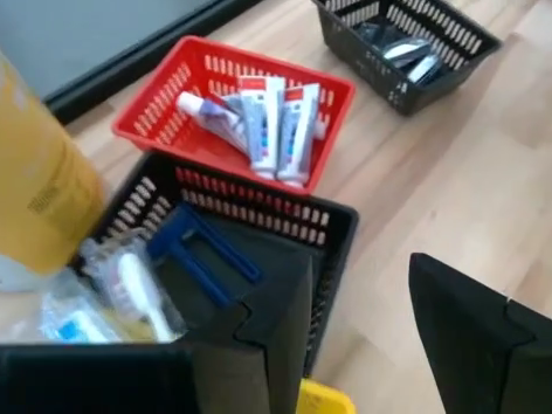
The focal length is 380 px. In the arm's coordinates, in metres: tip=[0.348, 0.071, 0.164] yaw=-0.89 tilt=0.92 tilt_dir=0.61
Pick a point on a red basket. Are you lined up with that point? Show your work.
Red basket: pixel (151, 110)
Going straight down, the gripper lands at: (320, 372)
Offset right in the image ≈ -0.141 m
Offset up in the image ≈ 0.181 m
Image right, in the arm's axes = (cos(yaw), sin(yaw)) = (cos(-0.89), sin(-0.89)) = (0.629, -0.777)
Image up, in the arm's axes = (-sin(yaw), cos(yaw)) = (0.777, 0.629)
Move = offset right × image right + offset up × image up = -0.141 × (0.629, -0.777) + 0.181 × (0.777, 0.629) = (0.052, 0.223) m
Goal = tip + move = (0.348, 0.071) + (0.052, 0.223) = (0.400, 0.294) m
Length of the move = √(0.052² + 0.223²) = 0.229 m
Lined up (within 0.02 m)? 0.229 ≥ 0.02, so no
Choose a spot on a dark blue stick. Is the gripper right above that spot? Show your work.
Dark blue stick: pixel (223, 247)
Going straight down, the gripper lands at: (320, 372)
Offset right in the image ≈ -0.073 m
Offset up in the image ≈ 0.083 m
Image right, in the arm's axes = (cos(yaw), sin(yaw)) = (cos(-0.89), sin(-0.89)) = (0.629, -0.777)
Image up, in the arm's axes = (-sin(yaw), cos(yaw)) = (0.777, 0.629)
Move = offset right × image right + offset up × image up = -0.073 × (0.629, -0.777) + 0.083 × (0.777, 0.629) = (0.019, 0.109) m
Goal = tip + move = (0.348, 0.071) + (0.019, 0.109) = (0.367, 0.180) m
Length of the move = √(0.019² + 0.109²) = 0.111 m
Lined up (within 0.02 m)? 0.111 ≥ 0.02, so no
